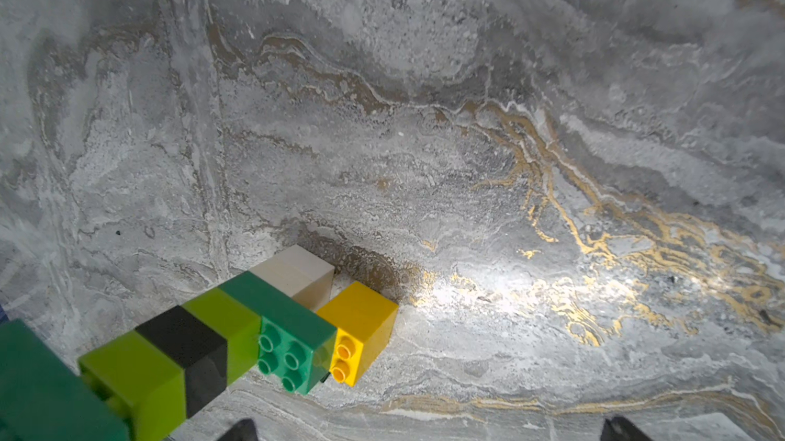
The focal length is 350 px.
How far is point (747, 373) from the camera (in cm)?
14.8
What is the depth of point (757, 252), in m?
0.13
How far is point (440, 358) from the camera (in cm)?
21.3
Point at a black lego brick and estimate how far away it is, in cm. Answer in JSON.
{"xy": [177, 332], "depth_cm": 15.3}
